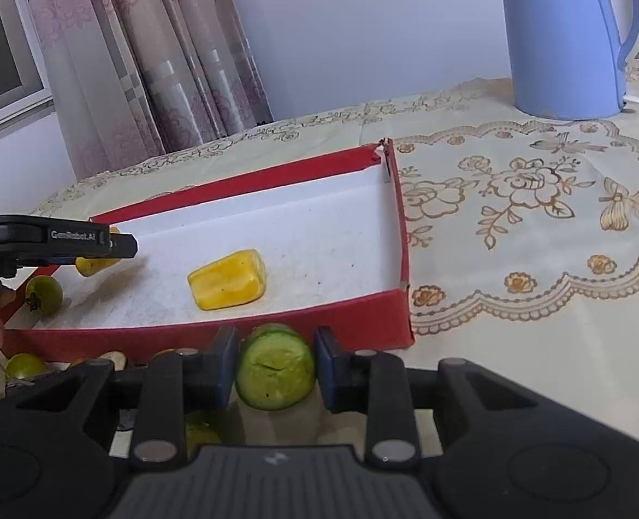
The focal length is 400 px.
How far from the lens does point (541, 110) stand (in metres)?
0.398

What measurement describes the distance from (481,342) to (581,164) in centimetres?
20.4

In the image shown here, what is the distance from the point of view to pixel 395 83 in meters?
1.108

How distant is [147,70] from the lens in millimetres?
894

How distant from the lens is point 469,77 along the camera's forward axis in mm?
995

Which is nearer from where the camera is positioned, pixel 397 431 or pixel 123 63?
pixel 397 431

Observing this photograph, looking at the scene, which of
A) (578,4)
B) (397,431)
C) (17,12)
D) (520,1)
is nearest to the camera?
(397,431)

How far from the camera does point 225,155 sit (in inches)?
21.86

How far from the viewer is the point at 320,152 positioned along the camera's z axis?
461mm

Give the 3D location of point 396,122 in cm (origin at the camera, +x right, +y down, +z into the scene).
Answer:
(10.1, -17.4, 49.6)

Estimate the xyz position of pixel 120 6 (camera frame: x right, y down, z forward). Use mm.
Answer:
(-488, -641, 794)

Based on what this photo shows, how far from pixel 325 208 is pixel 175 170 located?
0.344 meters

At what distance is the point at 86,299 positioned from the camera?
30.3 centimetres

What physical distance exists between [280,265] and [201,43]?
1.042m

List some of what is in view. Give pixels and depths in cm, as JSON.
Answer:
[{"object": "pale blue electric kettle", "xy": [561, 26], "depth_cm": 33.1}, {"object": "cut green cucumber chunk", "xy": [275, 367], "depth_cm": 11.9}, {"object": "cream embroidered tablecloth", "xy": [533, 228], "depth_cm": 23.6}]

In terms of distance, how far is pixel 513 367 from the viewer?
0.524 feet

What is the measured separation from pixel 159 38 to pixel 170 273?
843mm

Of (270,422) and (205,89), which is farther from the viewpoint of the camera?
(205,89)
